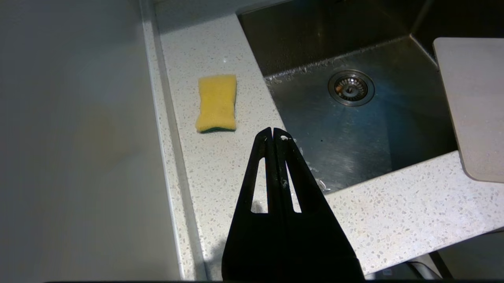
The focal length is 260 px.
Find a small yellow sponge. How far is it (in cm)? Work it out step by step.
Location: (217, 85)
Edge pixels: (200, 103), (234, 103)
Span in the image = 234 - 200 = 34 px
Real span ≈ 5.1 cm
Distance = focal length · real span / span in the image = 260 · 5.1 / 34 = 39.0 cm
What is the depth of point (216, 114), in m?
0.370
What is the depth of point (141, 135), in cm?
28.3
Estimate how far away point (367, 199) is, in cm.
31.9
